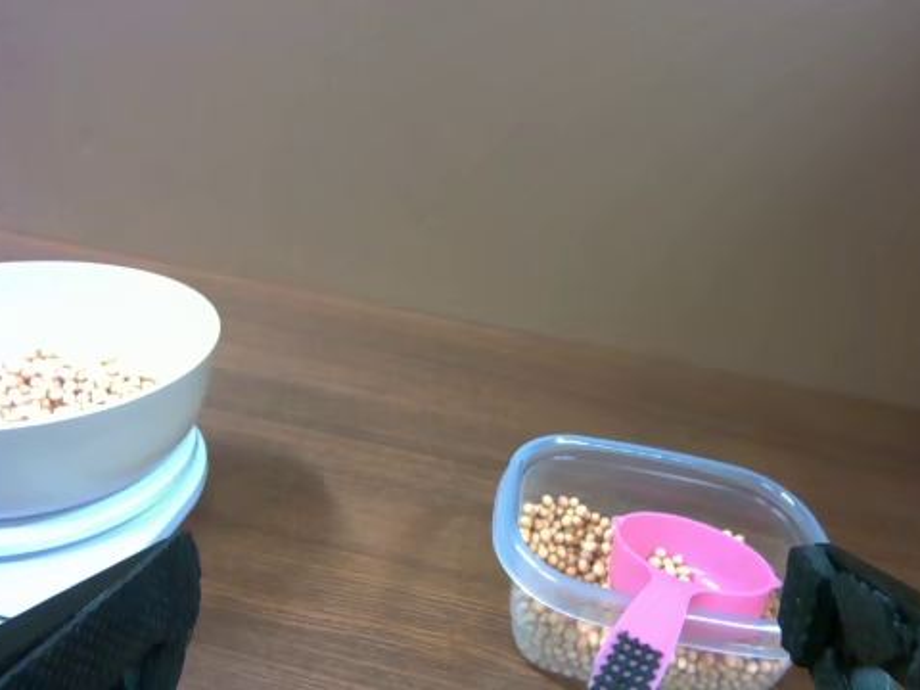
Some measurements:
What is the vertical displacement of the pink scoop at (643, 650) from the gripper axis in the end effector's frame, in centimeters? Format: JSON Count down as positive.
Answer:
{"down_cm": 10.9}
How far is the white bowl at (92, 309) from my fingertips, in centimeters? Format: JSON
Answer:
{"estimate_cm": 36.4}
So how far away from us is the pink scoop at (643, 650) in this picture, in centimeters? Format: JSON
Answer:
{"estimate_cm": 20.8}
Tell me the sideways offset of the pink scoop at (643, 650) relative to the end effector. Give it in centimeters. Format: JSON Use signs: + is right.
Answer:
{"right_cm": 4.7}
